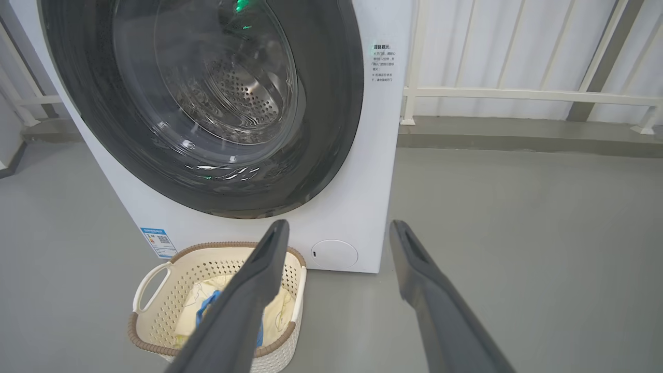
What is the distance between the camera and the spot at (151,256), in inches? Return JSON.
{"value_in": 26.7}

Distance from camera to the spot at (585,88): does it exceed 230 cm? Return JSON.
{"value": false}

